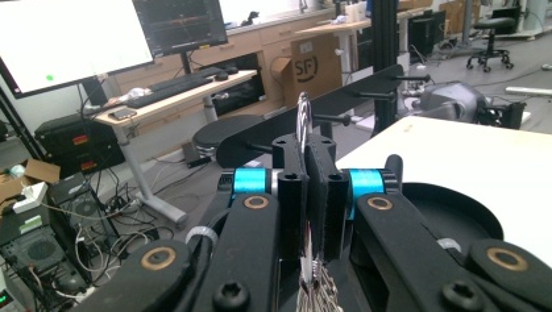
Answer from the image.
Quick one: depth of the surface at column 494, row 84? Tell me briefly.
241 cm or so.

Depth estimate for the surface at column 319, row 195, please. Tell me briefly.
Somewhere near 9 cm.

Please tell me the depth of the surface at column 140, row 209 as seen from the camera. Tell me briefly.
172 cm from the camera.

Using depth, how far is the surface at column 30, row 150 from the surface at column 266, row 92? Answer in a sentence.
That's roughly 197 cm.

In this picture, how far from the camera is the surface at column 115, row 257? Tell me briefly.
138 cm.

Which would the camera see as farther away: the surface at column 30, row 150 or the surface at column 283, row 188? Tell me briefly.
Probably the surface at column 30, row 150.

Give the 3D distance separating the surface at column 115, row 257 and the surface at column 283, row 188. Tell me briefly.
About 159 cm.

